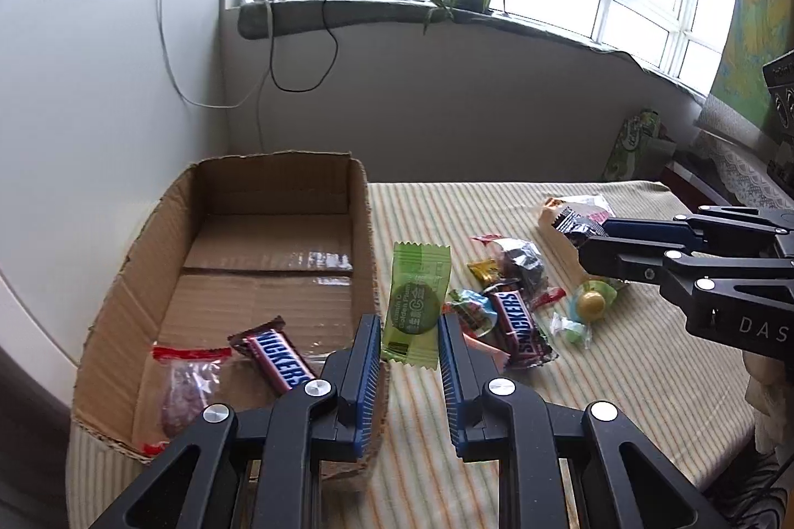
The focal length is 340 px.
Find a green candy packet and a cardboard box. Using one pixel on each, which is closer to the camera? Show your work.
Green candy packet: pixel (420, 273), depth: about 12.6 cm
Cardboard box: pixel (245, 241), depth: about 28.0 cm
Comparison: 12.6 < 28.0
Closer to the camera: green candy packet
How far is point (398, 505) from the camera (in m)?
0.142
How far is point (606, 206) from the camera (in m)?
0.327
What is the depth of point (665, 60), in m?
1.506
